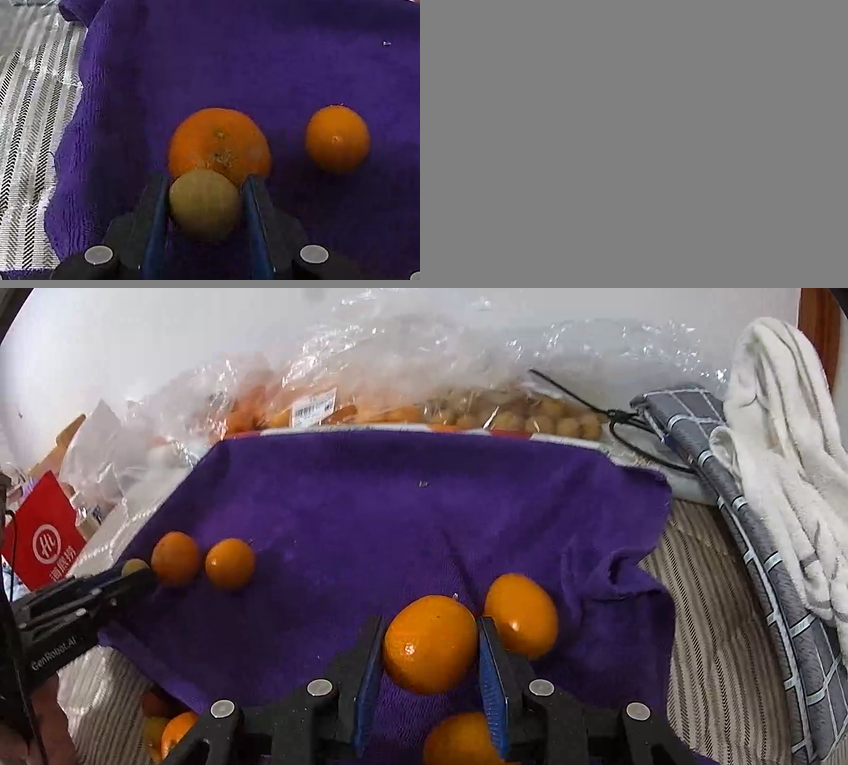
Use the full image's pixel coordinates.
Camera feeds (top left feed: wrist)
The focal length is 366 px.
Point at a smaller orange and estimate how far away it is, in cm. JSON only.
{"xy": [338, 138], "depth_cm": 15.2}
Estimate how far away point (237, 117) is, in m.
0.144
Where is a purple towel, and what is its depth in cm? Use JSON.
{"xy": [300, 48], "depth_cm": 23.4}
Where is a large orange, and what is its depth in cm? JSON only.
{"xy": [217, 143], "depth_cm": 13.4}
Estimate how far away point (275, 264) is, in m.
0.073
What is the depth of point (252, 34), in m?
0.234
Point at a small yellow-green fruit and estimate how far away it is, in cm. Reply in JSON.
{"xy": [206, 206], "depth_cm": 10.5}
